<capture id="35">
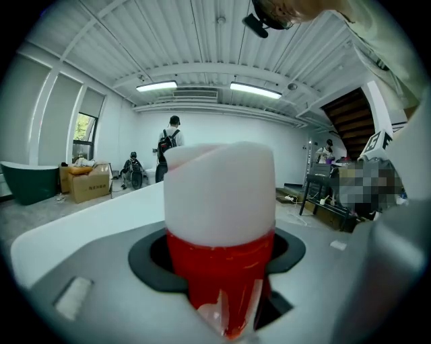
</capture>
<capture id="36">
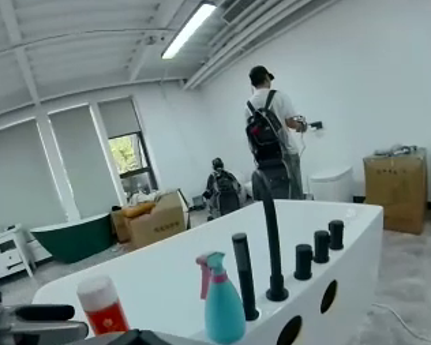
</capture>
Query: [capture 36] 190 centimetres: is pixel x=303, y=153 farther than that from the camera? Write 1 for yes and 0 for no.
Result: 1
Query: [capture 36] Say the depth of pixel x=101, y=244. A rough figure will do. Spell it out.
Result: two hundred fifty-three centimetres
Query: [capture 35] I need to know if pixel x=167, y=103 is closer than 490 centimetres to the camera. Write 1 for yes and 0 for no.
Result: 1
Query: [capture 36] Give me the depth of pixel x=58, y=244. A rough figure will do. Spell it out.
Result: two hundred eleven centimetres
